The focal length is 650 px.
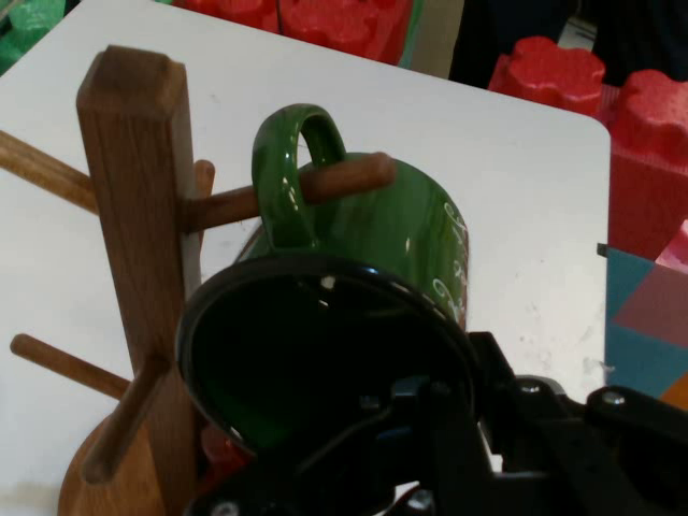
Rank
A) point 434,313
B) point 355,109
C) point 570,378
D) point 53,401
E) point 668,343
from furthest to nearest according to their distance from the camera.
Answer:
point 668,343
point 355,109
point 570,378
point 53,401
point 434,313

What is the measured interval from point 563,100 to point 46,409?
0.650 m

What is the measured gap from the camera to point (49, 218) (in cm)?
53.1

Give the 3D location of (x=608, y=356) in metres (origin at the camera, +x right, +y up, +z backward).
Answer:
(0.432, -0.162, -1.071)

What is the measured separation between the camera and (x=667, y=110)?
79.0cm

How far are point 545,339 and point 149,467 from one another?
300 millimetres

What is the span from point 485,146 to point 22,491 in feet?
1.591

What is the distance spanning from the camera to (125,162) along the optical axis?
0.162 meters

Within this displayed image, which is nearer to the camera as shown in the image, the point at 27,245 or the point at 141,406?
the point at 141,406

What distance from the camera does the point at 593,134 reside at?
0.671 metres

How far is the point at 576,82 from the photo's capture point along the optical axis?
2.632ft

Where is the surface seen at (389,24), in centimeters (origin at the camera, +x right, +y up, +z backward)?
(6.2, 32.4, -90.5)

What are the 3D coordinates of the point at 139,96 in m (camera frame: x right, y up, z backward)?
(-0.048, 0.037, -0.152)

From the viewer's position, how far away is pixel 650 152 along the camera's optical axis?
0.801 m

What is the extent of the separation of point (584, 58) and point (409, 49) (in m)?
0.431

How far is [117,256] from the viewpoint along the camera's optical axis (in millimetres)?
190

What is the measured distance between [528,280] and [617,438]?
16.33 inches

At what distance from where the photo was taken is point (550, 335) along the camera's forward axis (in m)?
0.506

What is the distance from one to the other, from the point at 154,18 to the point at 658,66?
0.678m

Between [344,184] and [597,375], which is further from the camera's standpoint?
[597,375]

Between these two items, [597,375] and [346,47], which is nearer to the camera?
[597,375]

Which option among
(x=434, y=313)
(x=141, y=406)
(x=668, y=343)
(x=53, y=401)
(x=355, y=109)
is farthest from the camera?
(x=668, y=343)

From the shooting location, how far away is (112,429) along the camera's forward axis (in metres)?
0.194
